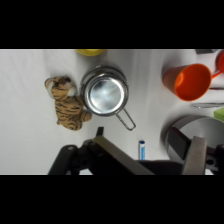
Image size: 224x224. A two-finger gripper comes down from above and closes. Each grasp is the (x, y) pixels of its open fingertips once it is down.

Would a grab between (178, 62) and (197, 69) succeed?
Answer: No

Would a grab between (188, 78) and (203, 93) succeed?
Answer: Yes

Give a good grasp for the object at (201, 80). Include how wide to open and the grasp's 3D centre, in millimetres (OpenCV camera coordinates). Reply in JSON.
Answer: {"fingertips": [[174, 59], [181, 76]], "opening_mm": 46, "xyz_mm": [153, -105, 282]}

